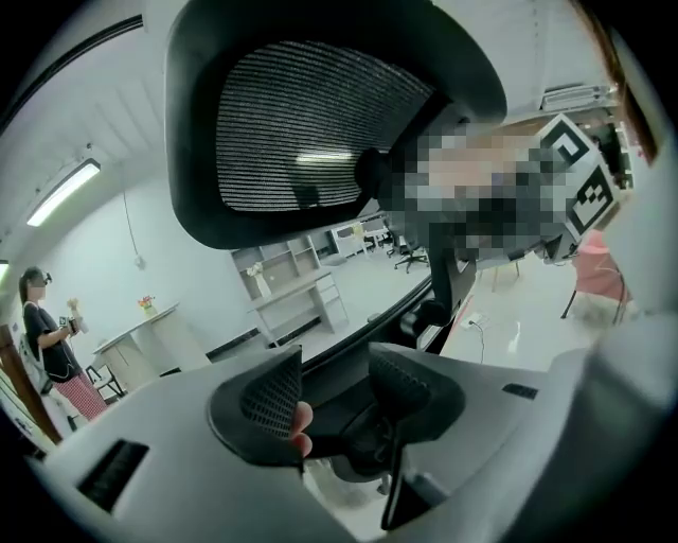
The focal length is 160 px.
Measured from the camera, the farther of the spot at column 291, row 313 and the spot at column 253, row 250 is the spot at column 291, row 313.
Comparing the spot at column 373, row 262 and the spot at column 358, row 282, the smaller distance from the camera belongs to the spot at column 358, row 282.
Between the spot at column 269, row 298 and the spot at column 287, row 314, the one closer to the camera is the spot at column 269, row 298.
